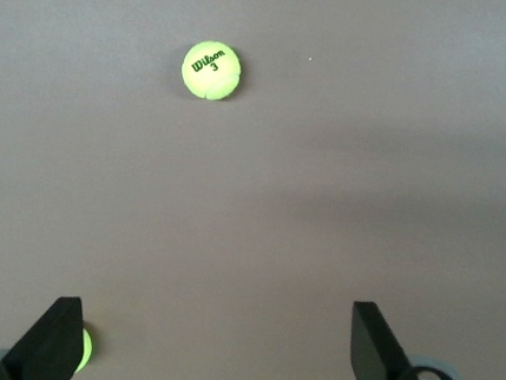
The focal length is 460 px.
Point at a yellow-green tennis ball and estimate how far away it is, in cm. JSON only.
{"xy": [210, 65], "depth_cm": 51.6}
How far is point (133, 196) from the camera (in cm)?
60.7
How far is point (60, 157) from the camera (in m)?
0.600
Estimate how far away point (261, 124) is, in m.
0.588
